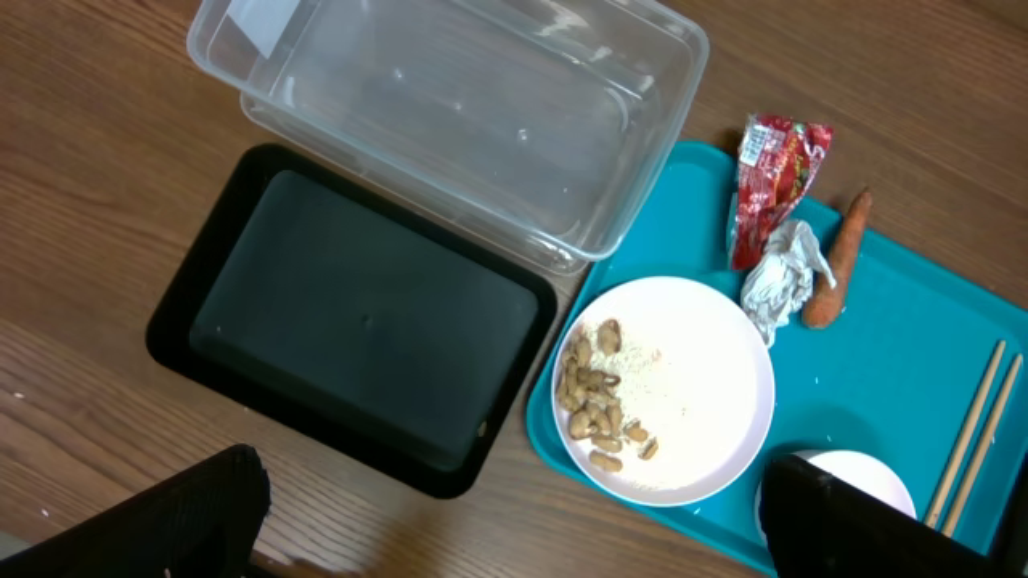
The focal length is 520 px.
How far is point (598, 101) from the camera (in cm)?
45.2
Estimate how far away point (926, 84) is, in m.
0.484
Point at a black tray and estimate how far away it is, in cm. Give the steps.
Location: (341, 313)
Endpoints: (195, 242), (511, 400)
Size in pixels = √((511 - 195)² + (400 - 242)²) = 353 px
Physical size ≈ 28.3 cm
Depth = focal length × physical size / size in pixels = 520 × 28.3 / 353 = 41.7 cm
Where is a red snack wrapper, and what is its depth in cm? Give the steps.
Location: (783, 150)
Endpoints: (751, 265), (792, 120)
Size in pixels = √((792 - 751)² + (265 - 120)²) = 151 px
Physical size ≈ 12.3 cm
Depth = focal length × physical size / size in pixels = 520 × 12.3 / 151 = 42.4 cm
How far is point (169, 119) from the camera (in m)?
0.431
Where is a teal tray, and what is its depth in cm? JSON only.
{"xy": [876, 376], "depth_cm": 46.0}
